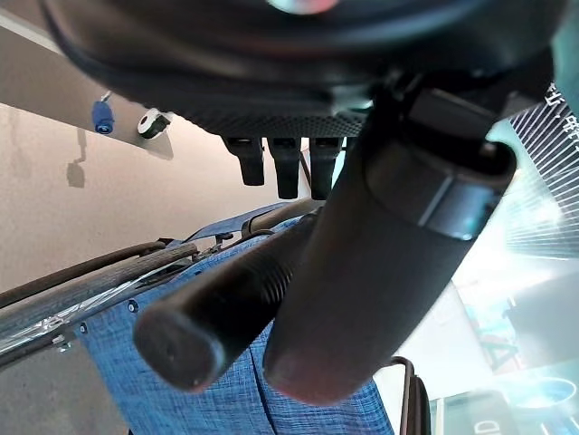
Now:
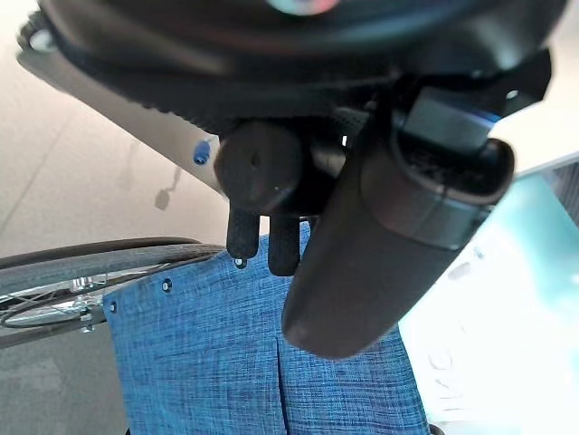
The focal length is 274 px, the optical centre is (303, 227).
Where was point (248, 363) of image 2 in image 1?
[227, 373]
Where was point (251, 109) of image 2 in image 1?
on the gripper
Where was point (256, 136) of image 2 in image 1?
moved
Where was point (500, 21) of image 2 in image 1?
on the gripper
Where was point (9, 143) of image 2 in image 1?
out of view
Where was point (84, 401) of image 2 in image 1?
[79, 397]
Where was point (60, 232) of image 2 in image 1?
out of view
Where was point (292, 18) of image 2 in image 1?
on the gripper
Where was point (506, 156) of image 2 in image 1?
on the gripper
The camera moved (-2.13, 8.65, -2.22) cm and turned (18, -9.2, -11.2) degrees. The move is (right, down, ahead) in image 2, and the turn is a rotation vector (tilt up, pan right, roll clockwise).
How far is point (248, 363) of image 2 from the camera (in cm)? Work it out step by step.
Same point in image 1: (227, 373)
Lens distortion: small
Without the rotation = (227, 373) rotated by (-18, 9.2, 11.2) degrees = (219, 480)
Parallax in y = 480 - 363 = 117 px
Pixels from centre = 480 - 227 = 253 px
Depth = (focal length * move down - pixels from centre * move ahead) / parallax = (274 * 8.65 - 253 * (-2.22)) / 117 = (2370.1 - (-561.66)) / 117 = 2931.76 / 117 = 25.1 cm
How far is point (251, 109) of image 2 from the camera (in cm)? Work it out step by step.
Same point in image 1: it moves with the camera, so can't triangulate
Depth by eye ≈ 5.2 cm
